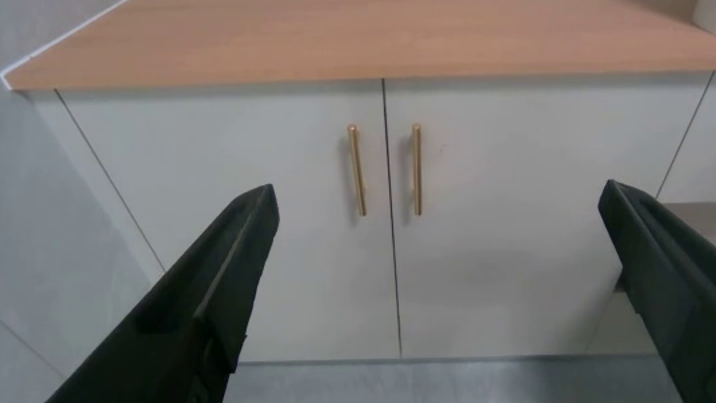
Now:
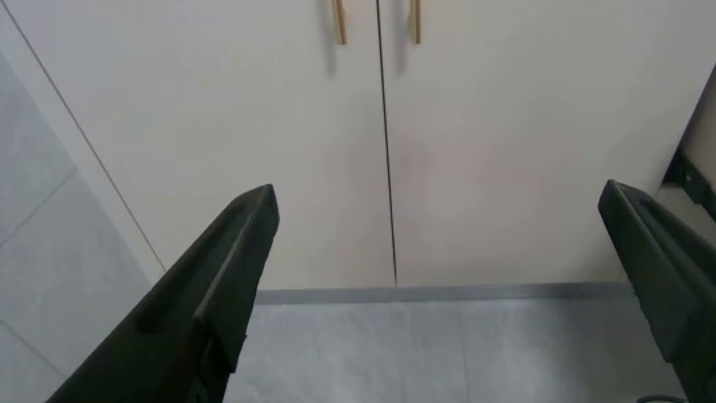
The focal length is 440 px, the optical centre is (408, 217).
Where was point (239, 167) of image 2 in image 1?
[277, 283]
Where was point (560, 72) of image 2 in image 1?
[530, 224]
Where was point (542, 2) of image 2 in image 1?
[513, 184]
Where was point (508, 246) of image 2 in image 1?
[493, 331]
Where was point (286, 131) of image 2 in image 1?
[315, 261]
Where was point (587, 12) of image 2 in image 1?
[548, 190]
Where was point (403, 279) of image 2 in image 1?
[406, 352]
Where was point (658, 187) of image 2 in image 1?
[613, 293]
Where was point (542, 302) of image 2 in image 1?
[525, 369]
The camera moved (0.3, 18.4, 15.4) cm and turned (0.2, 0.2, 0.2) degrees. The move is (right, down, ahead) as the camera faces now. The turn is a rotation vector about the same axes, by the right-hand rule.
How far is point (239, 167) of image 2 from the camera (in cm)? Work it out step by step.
Same point in image 1: (277, 283)
Lens distortion: small
Without the rotation = (277, 283) rotated by (-0.2, -0.2, -0.2) degrees = (275, 285)
Shift in y = 285 - 167 = 118 px
Pixels from centre = 285 - 217 = 68 px
Depth = (focal length * move down - pixels from centre * move ahead) / shift = (440 * 18.4 - 68 * 15.4) / 118 = (8096 - 1047.2) / 118 = 7048.8 / 118 = 59.7 cm
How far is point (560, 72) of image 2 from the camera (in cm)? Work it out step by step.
Same point in image 1: (530, 224)
Lens distortion: small
Without the rotation = (530, 224) rotated by (-0.2, -0.2, -0.2) degrees = (528, 225)
Shift in y = 225 - 72 = 153 px
Pixels from centre = 225 - 217 = 8 px
Depth = (focal length * move down - pixels from centre * move ahead) / shift = (440 * 18.4 - 8 * 15.4) / 153 = (8096 - 123.2) / 153 = 7972.8 / 153 = 52.1 cm
